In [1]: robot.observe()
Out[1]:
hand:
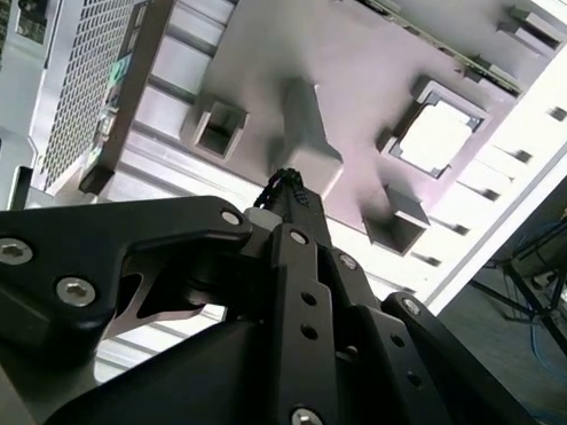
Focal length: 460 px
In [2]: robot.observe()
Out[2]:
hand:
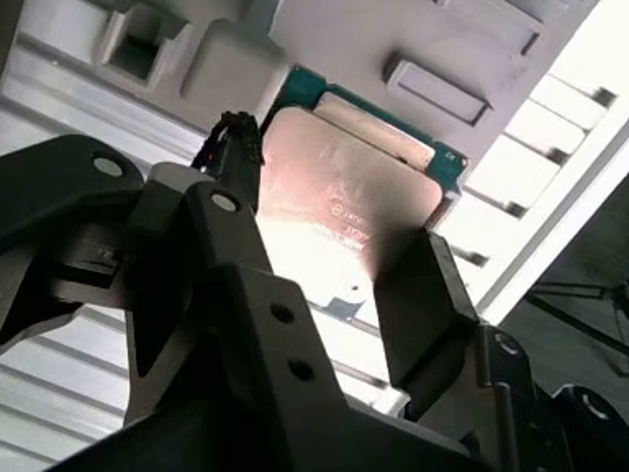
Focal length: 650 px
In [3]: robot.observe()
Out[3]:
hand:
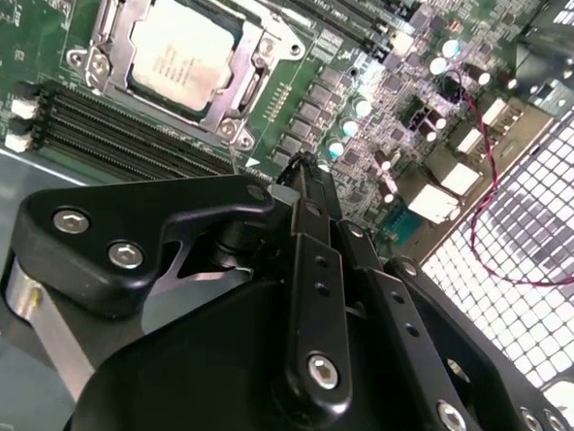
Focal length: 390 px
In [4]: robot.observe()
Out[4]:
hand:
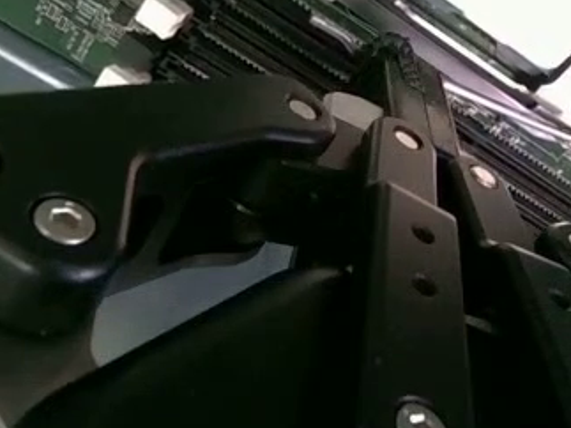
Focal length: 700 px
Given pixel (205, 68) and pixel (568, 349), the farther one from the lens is pixel (205, 68).
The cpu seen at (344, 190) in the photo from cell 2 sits 15 centimeters from the camera.
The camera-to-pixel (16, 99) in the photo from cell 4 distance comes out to 9 centimeters.
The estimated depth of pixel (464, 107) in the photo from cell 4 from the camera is 17 centimeters.
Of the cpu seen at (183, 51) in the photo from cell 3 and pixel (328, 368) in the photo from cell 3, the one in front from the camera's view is pixel (328, 368) in the photo from cell 3.
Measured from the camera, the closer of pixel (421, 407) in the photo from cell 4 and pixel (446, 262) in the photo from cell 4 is pixel (421, 407) in the photo from cell 4.
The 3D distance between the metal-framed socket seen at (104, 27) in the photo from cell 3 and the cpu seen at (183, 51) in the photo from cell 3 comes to 4 centimeters.
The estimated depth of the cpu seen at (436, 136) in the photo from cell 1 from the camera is 35 centimeters.
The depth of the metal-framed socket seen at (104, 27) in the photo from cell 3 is 18 centimeters.
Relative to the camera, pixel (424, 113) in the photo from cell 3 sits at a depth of 20 centimeters.
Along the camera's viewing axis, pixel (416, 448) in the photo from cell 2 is 9 centimeters out.
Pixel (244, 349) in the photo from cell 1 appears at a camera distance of 8 centimeters.
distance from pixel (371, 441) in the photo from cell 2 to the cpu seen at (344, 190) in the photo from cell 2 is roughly 8 centimeters
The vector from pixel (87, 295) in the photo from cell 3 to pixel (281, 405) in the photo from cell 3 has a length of 4 centimeters.
